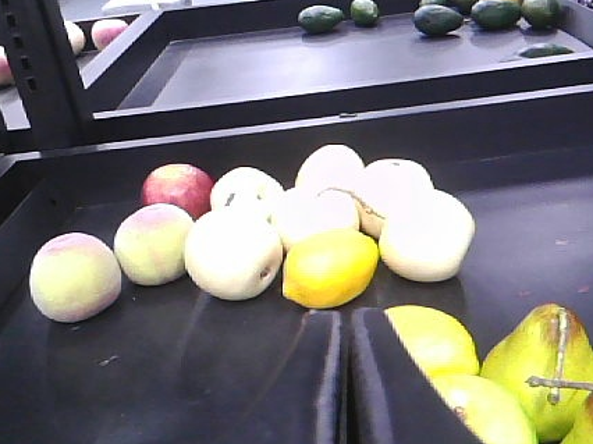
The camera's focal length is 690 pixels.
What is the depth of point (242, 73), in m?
1.295
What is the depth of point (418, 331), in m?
0.465
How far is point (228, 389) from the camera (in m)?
0.523
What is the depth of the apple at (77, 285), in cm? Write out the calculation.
Real size ≈ 7.8 cm
Edges: (54, 239), (92, 315)
Size in the image = √((92 − 54)² + (315 − 239)²) = 85 px
Distance from the camera = focal length × real size / size in the image = 690 × 7.8 / 85 = 63.3 cm
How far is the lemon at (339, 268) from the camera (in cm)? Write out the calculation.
Real size ≈ 7.9 cm
Edges: (283, 268), (375, 268)
Size in the image = 375 − 283 = 92 px
Distance from the camera = focal length × real size / size in the image = 690 × 7.9 / 92 = 59.2 cm
